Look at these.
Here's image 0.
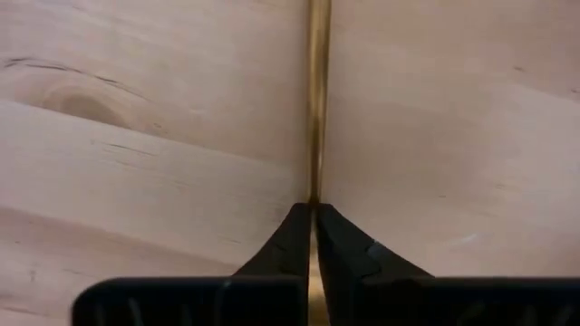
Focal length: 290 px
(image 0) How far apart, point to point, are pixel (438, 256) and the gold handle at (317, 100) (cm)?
7.3 cm
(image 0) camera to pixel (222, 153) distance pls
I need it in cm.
9.3 cm
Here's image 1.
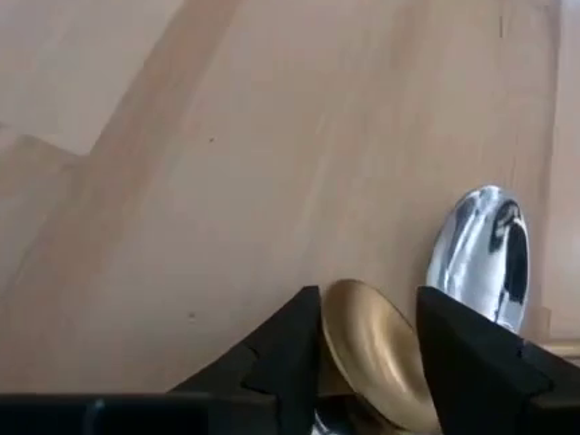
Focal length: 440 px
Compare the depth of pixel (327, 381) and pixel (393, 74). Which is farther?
pixel (393, 74)
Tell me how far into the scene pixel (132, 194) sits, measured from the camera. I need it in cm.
10.8 cm
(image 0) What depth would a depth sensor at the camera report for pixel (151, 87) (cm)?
8.6 cm
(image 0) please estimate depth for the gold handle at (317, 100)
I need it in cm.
8.8 cm
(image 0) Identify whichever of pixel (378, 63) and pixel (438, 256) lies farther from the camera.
pixel (438, 256)
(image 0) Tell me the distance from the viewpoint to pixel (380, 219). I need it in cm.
10.2 cm
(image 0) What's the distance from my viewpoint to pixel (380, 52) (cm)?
8.4 cm
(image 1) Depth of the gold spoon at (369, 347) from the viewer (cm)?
8.9 cm
